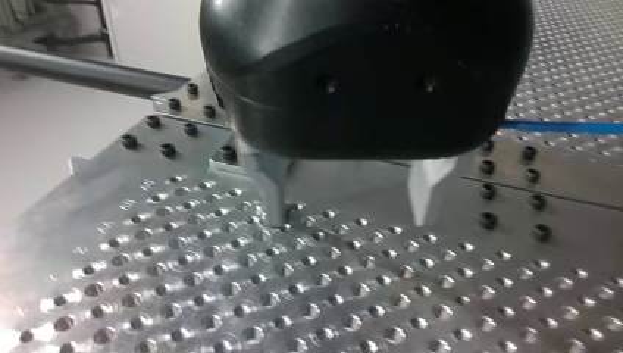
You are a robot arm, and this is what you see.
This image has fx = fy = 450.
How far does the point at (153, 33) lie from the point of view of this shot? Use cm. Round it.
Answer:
169 cm
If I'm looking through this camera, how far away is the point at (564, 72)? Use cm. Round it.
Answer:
46 cm
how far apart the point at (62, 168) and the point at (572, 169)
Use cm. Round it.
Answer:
151 cm
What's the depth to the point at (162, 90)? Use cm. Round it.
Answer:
46 cm
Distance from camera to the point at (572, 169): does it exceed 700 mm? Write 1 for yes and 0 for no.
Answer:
0
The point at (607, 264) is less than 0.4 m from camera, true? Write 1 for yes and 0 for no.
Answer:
1
